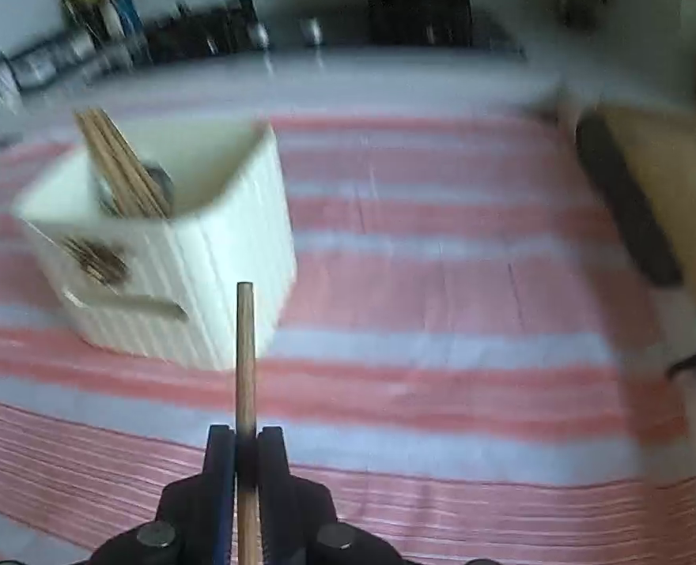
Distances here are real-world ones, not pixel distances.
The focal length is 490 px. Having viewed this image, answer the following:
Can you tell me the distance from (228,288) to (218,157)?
12.4cm

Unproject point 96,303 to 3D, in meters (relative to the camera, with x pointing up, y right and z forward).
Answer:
(-0.013, -0.174, 0.306)

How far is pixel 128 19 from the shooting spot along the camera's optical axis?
1.033m

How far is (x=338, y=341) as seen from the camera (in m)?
0.336

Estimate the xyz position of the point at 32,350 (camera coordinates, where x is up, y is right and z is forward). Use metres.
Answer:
(-0.055, -0.259, 0.339)

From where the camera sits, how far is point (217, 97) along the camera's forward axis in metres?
0.639

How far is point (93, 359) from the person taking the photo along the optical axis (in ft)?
1.093

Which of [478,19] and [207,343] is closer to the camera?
[207,343]

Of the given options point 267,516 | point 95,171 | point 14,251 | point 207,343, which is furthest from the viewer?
point 14,251

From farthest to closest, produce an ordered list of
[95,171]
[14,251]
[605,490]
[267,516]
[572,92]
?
[572,92]
[14,251]
[95,171]
[605,490]
[267,516]

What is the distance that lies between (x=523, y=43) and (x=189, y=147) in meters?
0.638

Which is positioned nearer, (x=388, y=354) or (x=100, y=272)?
(x=100, y=272)

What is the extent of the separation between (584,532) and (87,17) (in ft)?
4.307

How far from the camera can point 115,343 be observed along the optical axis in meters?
0.331

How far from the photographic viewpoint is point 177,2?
1066 millimetres

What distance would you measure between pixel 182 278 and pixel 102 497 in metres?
0.145

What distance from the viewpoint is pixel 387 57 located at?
65.1 centimetres

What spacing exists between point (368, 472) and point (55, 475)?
0.202 m

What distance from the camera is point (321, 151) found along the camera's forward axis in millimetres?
543

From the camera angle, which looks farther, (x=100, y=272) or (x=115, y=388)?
(x=115, y=388)

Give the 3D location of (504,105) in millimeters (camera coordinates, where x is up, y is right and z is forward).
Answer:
(236, 219, 606)

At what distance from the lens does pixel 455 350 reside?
1.061 feet

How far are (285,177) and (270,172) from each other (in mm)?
199
